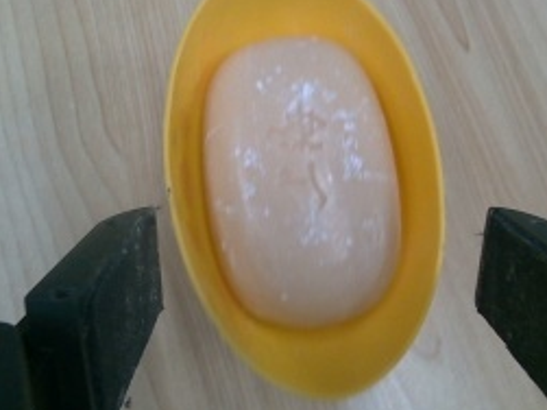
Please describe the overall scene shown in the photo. A yellow oval dish holding a pale, peach-coloured bar that resembles soap rests on a light wooden surface. The dark fingers of a gripper are visible at the left and right edges of the view.
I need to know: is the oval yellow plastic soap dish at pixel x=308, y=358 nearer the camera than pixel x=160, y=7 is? Yes
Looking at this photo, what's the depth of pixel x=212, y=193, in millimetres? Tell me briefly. Maybe 137 mm.
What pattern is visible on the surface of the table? The surface shows a light wood-grain pattern.
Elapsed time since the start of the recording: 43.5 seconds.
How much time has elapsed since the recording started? 43.5 seconds
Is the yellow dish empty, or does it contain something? The yellow dish is occupied, as a pale bar rests inside it.
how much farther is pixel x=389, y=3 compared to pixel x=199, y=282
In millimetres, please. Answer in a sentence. That's about 82 mm.
